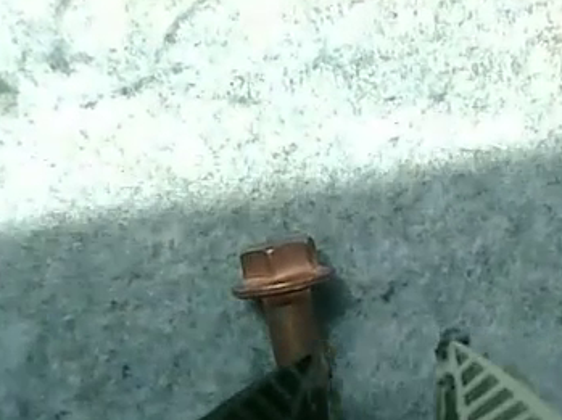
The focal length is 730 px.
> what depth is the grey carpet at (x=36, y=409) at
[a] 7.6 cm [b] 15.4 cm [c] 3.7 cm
b
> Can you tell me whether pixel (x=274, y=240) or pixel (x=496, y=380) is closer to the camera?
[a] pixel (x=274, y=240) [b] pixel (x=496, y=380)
b
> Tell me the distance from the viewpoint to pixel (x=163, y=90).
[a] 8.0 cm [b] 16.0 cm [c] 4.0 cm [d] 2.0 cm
b
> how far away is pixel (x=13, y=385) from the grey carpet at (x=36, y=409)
0.7 cm
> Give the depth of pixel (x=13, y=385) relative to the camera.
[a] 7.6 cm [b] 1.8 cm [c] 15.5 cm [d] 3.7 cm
c
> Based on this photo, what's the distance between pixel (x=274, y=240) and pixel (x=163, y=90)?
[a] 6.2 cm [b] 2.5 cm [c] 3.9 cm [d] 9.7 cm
c
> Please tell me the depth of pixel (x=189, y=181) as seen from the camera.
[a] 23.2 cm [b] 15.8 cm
b
